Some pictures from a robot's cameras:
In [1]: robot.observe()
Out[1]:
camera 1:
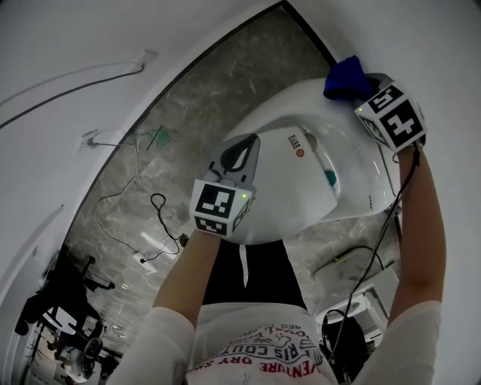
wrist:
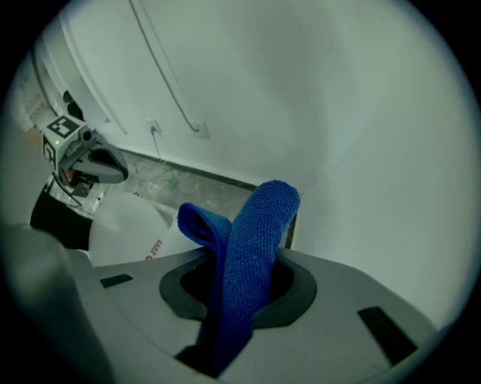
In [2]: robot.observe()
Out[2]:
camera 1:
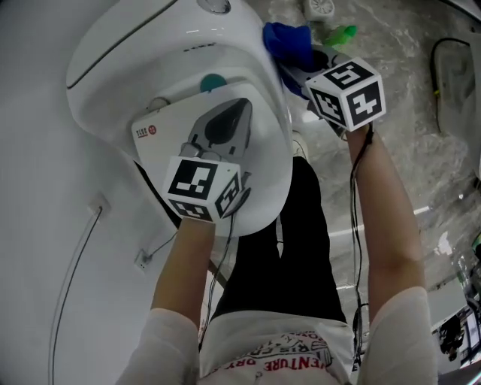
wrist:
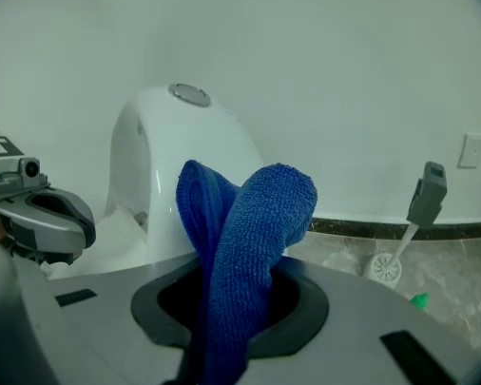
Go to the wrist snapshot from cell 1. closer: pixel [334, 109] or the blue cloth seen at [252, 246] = blue cloth seen at [252, 246]
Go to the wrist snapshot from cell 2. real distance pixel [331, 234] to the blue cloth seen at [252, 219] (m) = 0.602
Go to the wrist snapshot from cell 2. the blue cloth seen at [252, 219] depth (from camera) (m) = 0.072
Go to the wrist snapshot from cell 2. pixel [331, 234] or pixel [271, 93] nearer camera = pixel [271, 93]
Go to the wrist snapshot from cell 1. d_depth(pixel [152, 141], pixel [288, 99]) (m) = 0.408
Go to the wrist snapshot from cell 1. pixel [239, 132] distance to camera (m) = 0.433
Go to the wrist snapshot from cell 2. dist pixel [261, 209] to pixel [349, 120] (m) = 0.389
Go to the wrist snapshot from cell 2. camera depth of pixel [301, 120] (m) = 0.355
